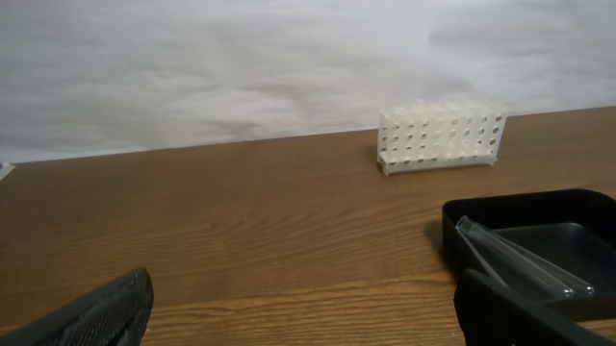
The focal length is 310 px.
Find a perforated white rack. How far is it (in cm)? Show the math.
Location: (435, 135)
Opposite edges: (378, 140), (504, 128)
Span in the image = √((504 - 378)² + (140 - 128)²) = 127 px
Real span ≈ 18.6 cm
Depth = focal length · real span / span in the image = 310 · 18.6 / 127 = 45.4 cm
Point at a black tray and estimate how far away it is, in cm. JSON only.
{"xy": [559, 222], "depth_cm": 36.3}
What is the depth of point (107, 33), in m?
0.516
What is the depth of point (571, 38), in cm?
58.7
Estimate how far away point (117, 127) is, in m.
0.599
